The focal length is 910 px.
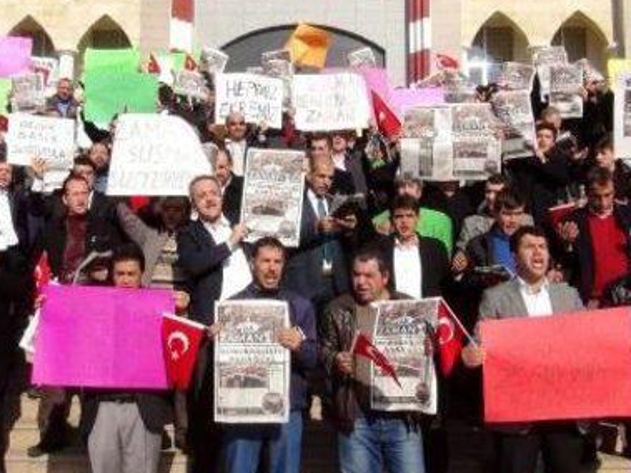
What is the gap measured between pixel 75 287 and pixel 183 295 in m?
0.66

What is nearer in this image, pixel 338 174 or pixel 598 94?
pixel 338 174

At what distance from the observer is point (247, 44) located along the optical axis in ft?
70.1

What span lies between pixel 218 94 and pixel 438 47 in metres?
12.2

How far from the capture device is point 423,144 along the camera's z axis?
793cm

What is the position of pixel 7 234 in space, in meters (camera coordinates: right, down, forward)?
(-2.13, -0.02, 6.25)

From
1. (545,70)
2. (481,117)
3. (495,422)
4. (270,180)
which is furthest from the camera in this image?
(545,70)

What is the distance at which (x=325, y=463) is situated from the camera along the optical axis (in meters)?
6.87

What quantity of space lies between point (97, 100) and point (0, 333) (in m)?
4.24

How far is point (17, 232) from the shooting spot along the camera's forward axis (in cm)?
736

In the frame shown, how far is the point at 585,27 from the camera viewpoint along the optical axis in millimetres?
23310

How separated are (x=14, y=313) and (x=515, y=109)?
187 inches

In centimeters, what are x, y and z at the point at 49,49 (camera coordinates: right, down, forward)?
(-680, -478, 2308)

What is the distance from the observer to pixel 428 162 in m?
7.89

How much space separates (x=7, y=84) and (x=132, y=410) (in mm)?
8774

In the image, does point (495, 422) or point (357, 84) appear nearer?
point (495, 422)

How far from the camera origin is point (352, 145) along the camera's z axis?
9194mm

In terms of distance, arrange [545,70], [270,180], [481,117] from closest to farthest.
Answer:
[270,180] < [481,117] < [545,70]

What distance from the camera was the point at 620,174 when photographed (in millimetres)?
7985

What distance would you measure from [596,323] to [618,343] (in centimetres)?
16

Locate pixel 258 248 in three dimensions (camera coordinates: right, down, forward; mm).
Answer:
(-337, 74, 5435)

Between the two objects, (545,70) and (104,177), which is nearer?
(104,177)

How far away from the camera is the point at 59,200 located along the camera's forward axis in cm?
750
